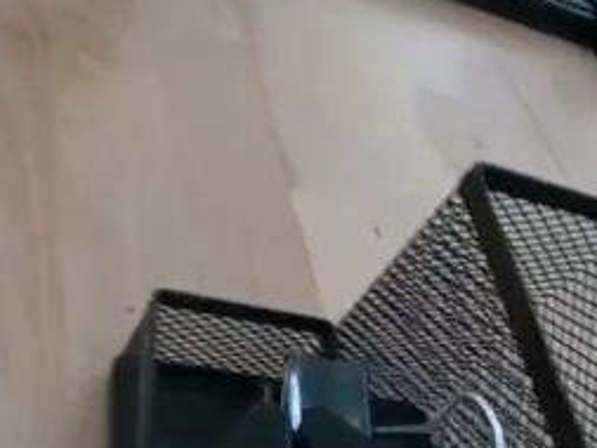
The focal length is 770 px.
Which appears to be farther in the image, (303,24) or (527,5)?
(527,5)

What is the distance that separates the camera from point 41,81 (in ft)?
0.91

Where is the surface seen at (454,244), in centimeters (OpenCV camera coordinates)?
(3.6, 0.5, 18.4)

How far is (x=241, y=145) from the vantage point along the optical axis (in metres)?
0.31

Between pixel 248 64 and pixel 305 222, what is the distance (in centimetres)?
9.4

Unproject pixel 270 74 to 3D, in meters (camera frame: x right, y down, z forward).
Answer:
(-0.014, -0.067, 0.356)

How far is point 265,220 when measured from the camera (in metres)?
0.29

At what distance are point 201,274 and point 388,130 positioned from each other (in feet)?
0.50

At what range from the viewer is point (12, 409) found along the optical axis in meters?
0.19

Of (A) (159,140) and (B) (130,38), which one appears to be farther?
(B) (130,38)

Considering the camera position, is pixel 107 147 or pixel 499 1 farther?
pixel 499 1

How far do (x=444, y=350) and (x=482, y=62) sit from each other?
1.066 feet

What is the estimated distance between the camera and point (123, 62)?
1.017 ft

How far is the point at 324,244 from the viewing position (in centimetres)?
29.5

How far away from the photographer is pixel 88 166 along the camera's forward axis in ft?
0.86

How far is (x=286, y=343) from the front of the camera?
209mm

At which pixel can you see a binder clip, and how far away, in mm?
[331,402], 104 mm

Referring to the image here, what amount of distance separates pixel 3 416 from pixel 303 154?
0.18m
